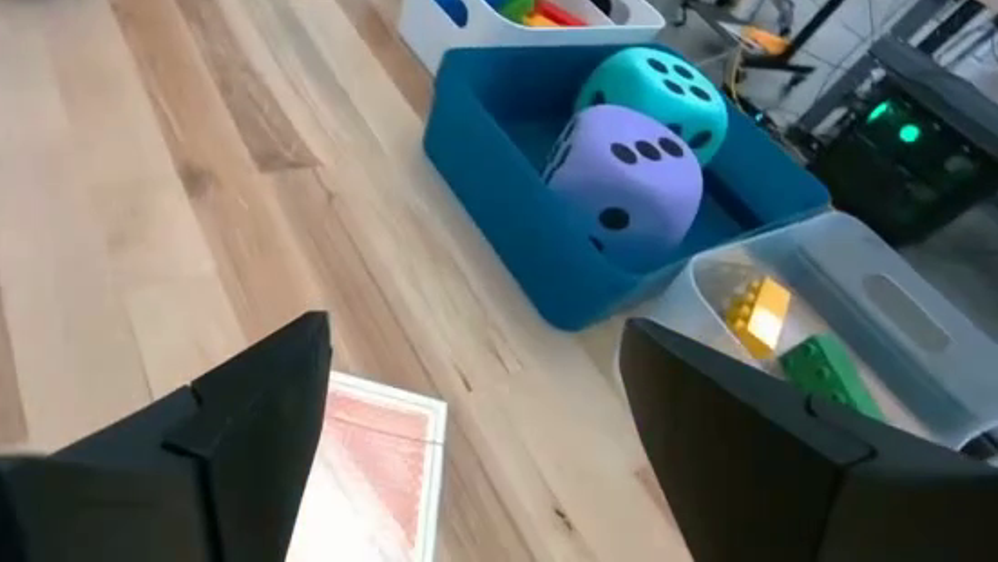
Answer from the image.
> Which way to the purple die at (x=625, y=174) from the tool tip, left or right?
a) left
b) right
b
> Which way to the green brick at (x=817, y=365) from the tool tip, left or right?
a) right
b) left
a
> Which way to the blue tray at (x=504, y=87) from the tool tip, left or right?
a) left
b) right
b
> Determine the axial distance between the fingertips and the blue tray at (x=504, y=87).
a) 0.54 m
b) 0.21 m
c) 0.34 m
c
> For the blue tray at (x=504, y=87), give the up-or-down offset from the gripper's boresight in the wrist image. Measure in metres. Roughly is fine.
Up by 0.01 m.
